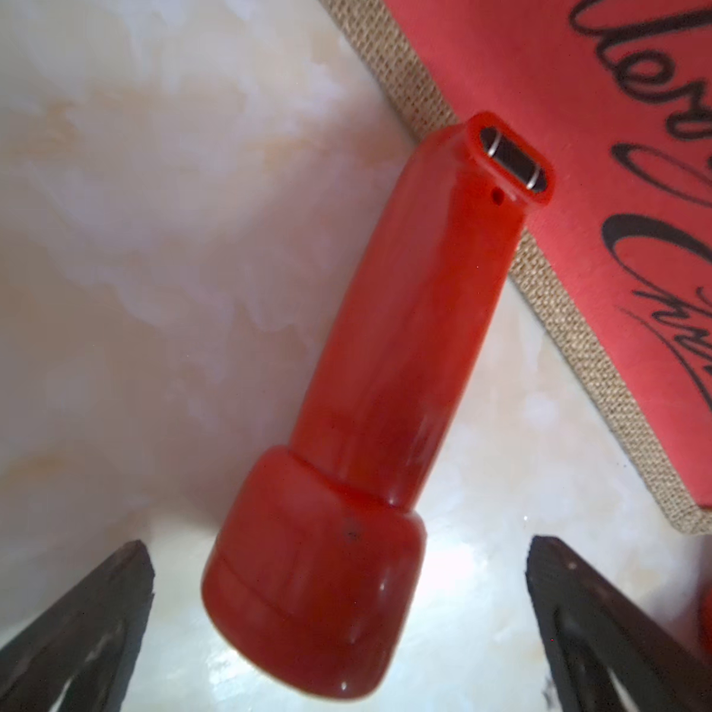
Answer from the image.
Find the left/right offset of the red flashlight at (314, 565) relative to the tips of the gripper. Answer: 0.2 inches left
